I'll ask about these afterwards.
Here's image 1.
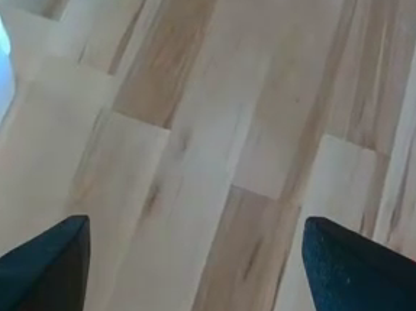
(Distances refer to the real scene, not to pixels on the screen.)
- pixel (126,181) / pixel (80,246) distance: 18 centimeters
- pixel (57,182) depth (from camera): 26 centimeters
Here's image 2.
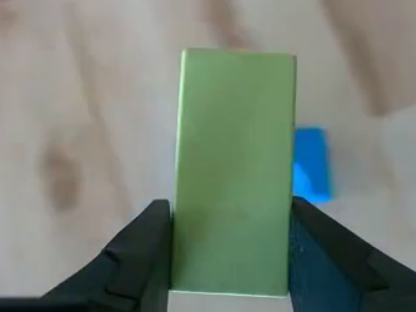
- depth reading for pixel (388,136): 19 centimeters
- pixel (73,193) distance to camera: 20 centimeters
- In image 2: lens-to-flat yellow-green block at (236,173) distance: 10 centimeters
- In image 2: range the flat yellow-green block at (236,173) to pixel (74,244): 13 centimeters
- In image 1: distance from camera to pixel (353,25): 31 centimeters
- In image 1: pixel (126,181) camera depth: 27 centimeters
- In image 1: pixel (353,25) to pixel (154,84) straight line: 14 centimeters
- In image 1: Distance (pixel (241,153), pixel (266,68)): 6 centimeters
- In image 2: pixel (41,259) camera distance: 20 centimeters
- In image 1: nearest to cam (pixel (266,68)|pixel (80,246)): Pixel (80,246)
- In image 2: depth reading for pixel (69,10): 22 centimeters
